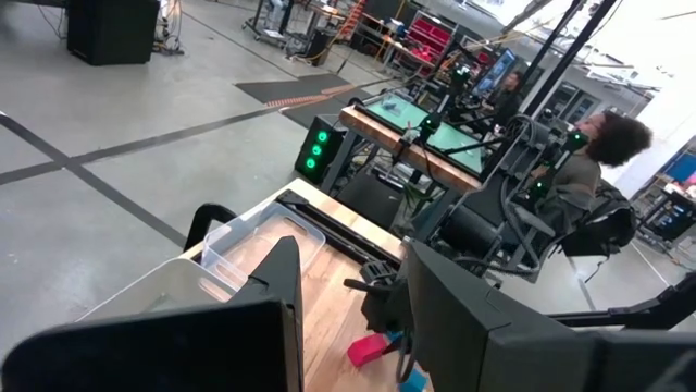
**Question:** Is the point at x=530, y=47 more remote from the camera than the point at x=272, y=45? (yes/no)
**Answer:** no

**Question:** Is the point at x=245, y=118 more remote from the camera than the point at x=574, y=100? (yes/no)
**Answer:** no

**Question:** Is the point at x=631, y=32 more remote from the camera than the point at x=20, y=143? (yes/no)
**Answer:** yes

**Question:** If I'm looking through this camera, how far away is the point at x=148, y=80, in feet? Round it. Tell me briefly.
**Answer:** Approximately 10 feet.

